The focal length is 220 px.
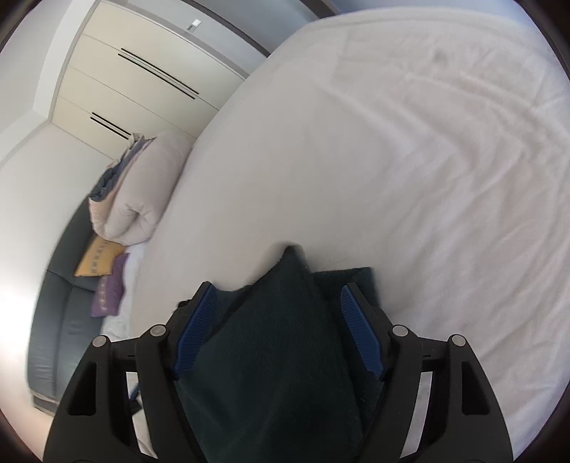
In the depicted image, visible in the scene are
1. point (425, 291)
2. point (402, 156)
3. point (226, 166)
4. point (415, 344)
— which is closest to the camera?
point (415, 344)

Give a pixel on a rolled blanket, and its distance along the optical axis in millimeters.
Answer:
(143, 192), 987 millimeters

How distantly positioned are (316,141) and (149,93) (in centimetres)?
232.3

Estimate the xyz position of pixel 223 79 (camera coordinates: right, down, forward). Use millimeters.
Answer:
(-566, -1485, 1778)

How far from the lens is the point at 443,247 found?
12.0 centimetres

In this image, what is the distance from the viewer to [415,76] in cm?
17.8

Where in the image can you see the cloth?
[278, 356]

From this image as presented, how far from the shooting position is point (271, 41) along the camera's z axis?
2111mm

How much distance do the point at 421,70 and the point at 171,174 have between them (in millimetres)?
1288

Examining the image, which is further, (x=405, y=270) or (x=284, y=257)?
(x=284, y=257)

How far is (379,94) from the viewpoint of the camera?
0.714ft

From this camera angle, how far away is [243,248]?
0.312 meters

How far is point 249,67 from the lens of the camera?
6.702 feet

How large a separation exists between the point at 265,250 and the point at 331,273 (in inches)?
4.27

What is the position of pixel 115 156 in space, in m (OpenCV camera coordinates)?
(-1.977, -0.875, 1.991)

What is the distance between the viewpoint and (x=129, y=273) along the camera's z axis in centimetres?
109.2

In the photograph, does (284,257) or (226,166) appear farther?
(226,166)

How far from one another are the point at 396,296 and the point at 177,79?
7.955 ft

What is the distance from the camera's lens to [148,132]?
1945 millimetres
